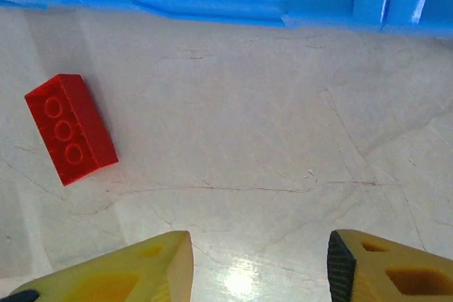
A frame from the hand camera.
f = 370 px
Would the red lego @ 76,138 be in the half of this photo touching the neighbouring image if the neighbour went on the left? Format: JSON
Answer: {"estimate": "yes"}
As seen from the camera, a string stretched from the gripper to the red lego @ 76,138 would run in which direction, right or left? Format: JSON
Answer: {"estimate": "left"}
